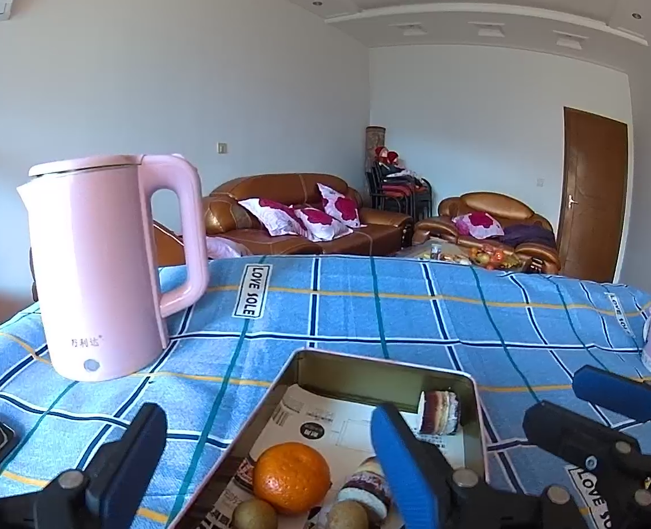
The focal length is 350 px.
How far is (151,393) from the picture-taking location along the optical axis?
0.262 meters

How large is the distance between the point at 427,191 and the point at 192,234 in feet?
13.560

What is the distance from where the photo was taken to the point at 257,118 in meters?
2.885

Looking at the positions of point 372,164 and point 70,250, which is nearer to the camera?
point 70,250

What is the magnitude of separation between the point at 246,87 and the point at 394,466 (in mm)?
3147

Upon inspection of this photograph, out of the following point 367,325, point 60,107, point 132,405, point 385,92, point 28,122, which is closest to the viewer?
point 132,405

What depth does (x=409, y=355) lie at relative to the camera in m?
0.351

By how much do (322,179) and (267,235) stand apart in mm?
1371

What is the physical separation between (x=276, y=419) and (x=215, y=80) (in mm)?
2834

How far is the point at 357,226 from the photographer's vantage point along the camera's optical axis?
313.1 cm

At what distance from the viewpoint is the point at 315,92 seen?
3471mm

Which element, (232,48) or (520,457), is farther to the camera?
(232,48)

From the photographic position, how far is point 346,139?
405.9 cm

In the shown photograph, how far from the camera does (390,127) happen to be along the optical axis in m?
4.344

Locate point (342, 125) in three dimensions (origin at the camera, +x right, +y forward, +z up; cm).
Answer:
(24.9, 395.3, 166.0)

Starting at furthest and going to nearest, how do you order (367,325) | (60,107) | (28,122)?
1. (60,107)
2. (28,122)
3. (367,325)

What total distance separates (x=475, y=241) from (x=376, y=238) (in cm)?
96.2

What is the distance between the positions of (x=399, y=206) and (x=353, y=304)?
3702 millimetres

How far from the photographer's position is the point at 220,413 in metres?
0.250

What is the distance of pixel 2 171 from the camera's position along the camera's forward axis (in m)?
1.274

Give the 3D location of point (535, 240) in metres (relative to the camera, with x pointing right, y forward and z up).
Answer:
(2.128, 3.075, 0.317)

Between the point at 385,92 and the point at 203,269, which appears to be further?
the point at 385,92

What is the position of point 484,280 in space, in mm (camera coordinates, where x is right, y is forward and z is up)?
(232, 472, -16)
